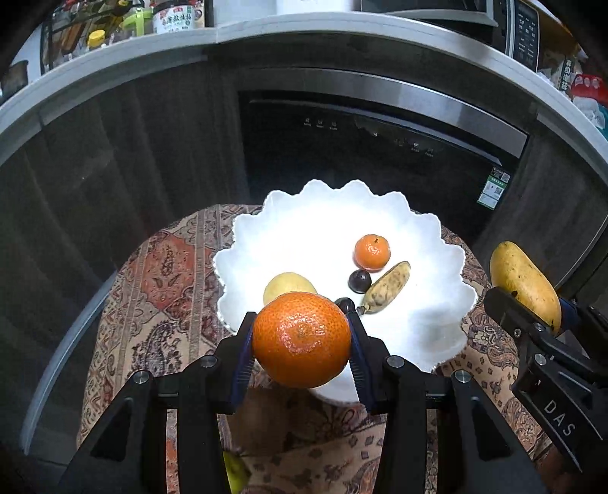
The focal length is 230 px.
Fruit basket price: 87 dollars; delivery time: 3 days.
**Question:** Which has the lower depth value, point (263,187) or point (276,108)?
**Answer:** point (276,108)

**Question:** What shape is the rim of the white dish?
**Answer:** It is roughly round with a wavy, scalloped edge.

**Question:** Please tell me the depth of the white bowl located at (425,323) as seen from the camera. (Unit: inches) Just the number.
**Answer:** 9.2

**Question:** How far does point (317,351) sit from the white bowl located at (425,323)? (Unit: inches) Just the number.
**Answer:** 8.0

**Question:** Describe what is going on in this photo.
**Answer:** A black gripper holds up a round orange fruit above a table covered with a patterned cloth. Behind it is a white dish with several pieces of fruit in it, and another gripper on the right holds a yellow fruit. Dark cabinets, a built-in appliance and a pale countertop with jars are in the background.

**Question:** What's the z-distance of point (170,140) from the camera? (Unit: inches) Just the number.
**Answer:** 14.7

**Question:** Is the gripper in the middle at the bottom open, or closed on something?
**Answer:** Closed on an orange fruit

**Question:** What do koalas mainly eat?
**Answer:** Eucalyptus leaves

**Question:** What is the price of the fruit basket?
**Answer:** The fruit basket costs 87 dollars.

